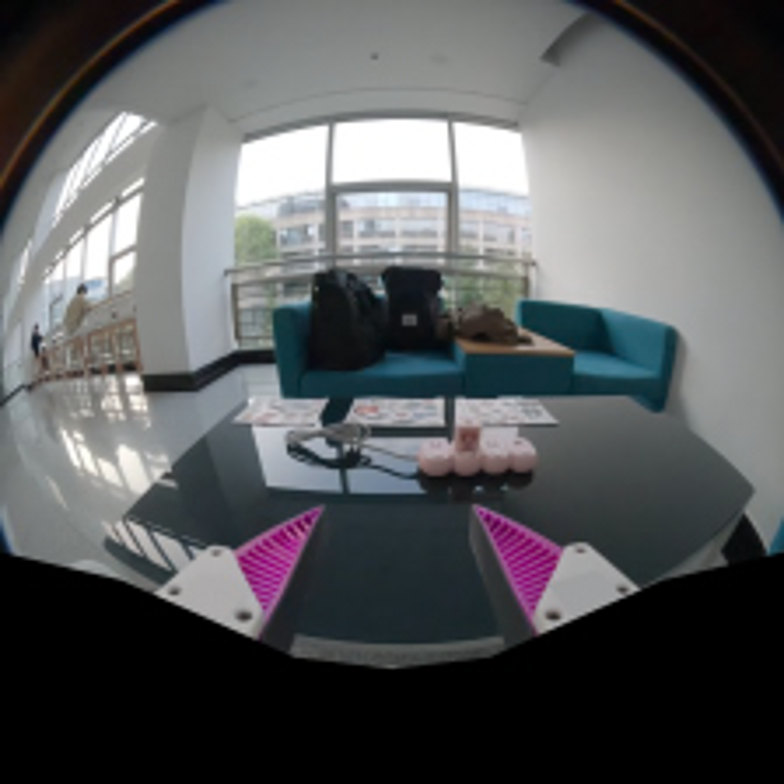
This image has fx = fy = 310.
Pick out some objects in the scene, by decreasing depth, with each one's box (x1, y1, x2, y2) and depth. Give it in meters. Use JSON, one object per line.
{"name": "teal sofa", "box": [514, 301, 676, 410], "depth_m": 1.461}
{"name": "black backpack", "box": [382, 266, 441, 350], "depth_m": 1.445}
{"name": "brown bag", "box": [452, 304, 528, 343], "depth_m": 1.132}
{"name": "black backpack", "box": [308, 270, 385, 371], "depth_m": 1.091}
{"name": "teal sofa", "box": [273, 301, 462, 399], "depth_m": 1.082}
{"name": "wooden side table", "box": [452, 329, 574, 399], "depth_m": 1.049}
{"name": "grey cable", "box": [287, 424, 416, 462], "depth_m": 0.536}
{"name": "pink power strip", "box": [416, 434, 539, 476], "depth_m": 0.456}
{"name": "pink box", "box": [455, 416, 483, 452], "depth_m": 0.452}

